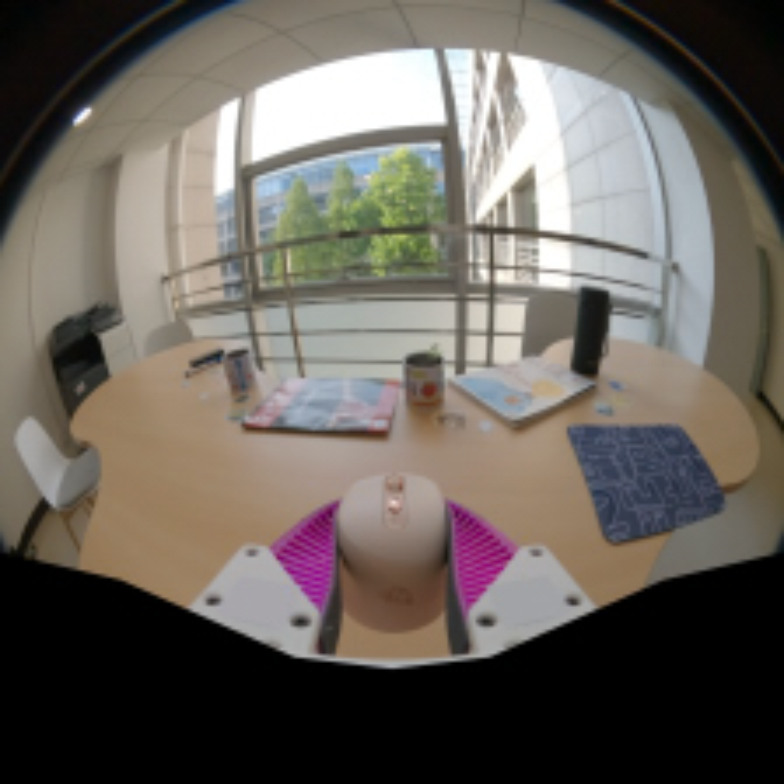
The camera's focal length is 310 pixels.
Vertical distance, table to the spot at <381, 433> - 0.0cm
